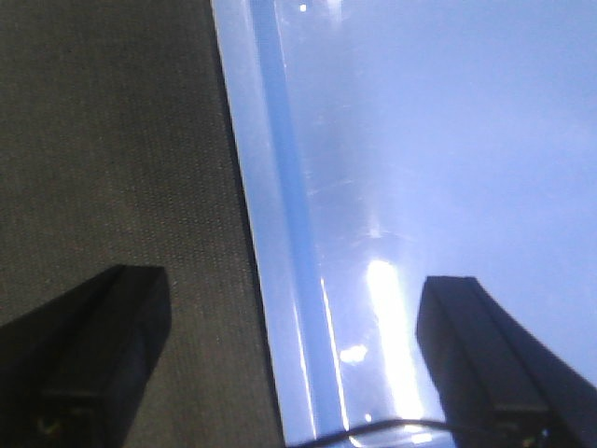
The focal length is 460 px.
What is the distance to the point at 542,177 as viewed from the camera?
21.2cm

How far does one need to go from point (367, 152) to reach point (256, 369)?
0.115 m

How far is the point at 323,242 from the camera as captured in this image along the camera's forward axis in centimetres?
21.1

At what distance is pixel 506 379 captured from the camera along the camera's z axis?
7.5 centimetres

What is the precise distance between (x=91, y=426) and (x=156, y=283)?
0.034 m

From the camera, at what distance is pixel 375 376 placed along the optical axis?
0.690 feet

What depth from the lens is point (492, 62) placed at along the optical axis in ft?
0.699

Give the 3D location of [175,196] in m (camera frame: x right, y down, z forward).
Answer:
(-0.053, -0.003, 0.220)

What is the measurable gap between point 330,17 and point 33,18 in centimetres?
13.9

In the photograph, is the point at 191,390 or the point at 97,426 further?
the point at 191,390

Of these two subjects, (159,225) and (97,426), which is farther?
(159,225)

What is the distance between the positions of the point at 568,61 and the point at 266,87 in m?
0.140

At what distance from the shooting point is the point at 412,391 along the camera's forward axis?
216 millimetres

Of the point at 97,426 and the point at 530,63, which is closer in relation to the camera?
the point at 97,426

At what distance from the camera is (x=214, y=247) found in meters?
0.218

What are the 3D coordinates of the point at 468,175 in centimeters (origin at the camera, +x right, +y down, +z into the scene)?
(8.3, -1.3, 21.2)

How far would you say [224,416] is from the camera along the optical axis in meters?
0.221

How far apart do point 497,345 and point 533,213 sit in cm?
15.0

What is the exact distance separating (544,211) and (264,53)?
5.81 inches

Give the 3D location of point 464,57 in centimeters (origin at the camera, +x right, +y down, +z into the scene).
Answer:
(8.1, -6.7, 21.3)

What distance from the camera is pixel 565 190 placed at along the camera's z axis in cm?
21.2
